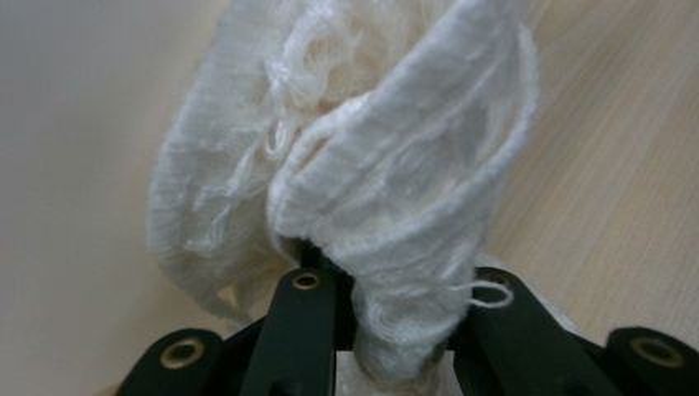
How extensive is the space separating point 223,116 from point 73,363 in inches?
7.37

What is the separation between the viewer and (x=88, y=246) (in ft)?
0.692

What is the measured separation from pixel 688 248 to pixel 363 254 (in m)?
0.141

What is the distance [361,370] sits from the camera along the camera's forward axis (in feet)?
0.254

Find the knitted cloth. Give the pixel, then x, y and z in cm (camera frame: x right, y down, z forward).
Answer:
[371, 190], at (0.4, -0.1, 6.3)

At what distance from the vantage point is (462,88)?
0.056m

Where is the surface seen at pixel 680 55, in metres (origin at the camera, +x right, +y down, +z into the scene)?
(0.151, -0.065, 0.162)

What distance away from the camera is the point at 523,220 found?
0.152 meters

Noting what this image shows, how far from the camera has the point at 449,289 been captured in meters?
0.067

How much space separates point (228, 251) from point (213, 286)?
0.015 m

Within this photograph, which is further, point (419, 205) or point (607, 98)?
point (607, 98)

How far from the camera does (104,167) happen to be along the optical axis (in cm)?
22.7

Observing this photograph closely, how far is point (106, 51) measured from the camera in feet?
0.835

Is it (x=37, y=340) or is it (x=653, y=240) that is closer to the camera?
(x=653, y=240)

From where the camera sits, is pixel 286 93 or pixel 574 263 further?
pixel 574 263

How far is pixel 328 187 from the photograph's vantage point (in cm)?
6.4

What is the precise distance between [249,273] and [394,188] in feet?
0.180

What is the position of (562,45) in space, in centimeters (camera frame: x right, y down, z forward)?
(10.9, -7.8, 18.1)
